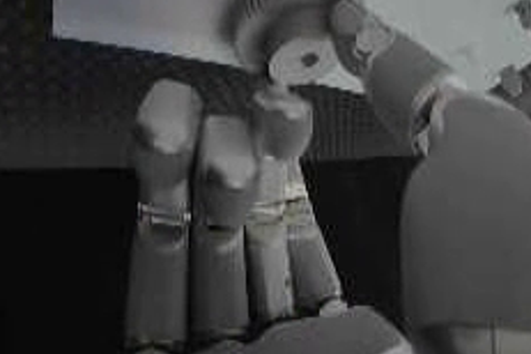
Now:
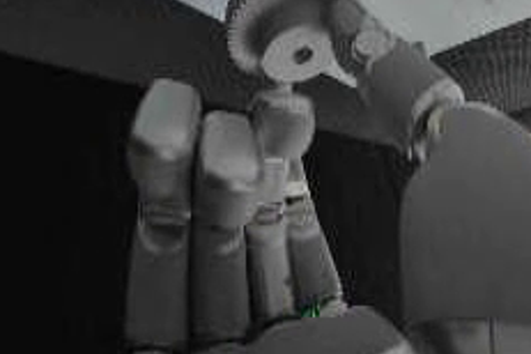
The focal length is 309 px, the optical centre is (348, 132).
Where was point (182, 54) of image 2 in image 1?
[327, 126]
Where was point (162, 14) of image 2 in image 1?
[323, 100]
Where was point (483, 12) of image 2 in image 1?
out of view
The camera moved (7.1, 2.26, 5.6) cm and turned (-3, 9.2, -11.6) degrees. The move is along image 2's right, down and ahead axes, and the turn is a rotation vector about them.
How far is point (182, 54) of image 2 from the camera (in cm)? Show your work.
Match in image 1: (327, 126)
Lens distortion: too large to triangulate
Depth ≈ 22.5 cm
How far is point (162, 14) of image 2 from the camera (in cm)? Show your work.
Match in image 1: (323, 100)
Lens distortion: too large to triangulate
Depth ≈ 17.5 cm
